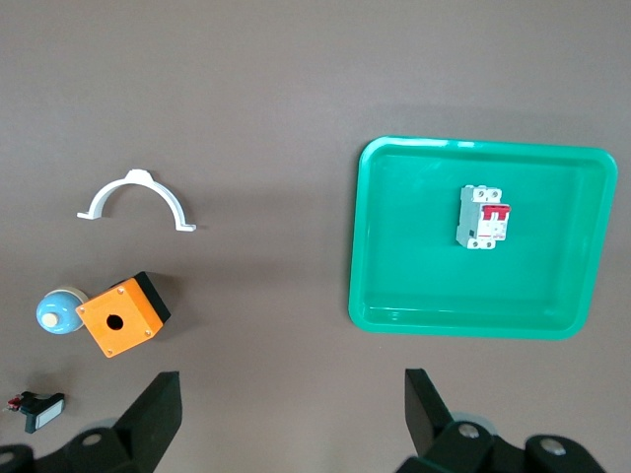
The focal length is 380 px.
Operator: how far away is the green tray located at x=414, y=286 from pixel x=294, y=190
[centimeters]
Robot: 21.6 cm
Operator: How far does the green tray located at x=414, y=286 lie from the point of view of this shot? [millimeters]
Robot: 540 mm
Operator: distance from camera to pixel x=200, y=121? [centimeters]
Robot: 48.9 cm
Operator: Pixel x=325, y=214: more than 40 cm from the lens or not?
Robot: yes
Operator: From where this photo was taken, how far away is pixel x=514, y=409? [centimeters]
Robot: 58.5 cm
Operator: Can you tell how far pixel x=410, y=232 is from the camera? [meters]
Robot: 0.524 m
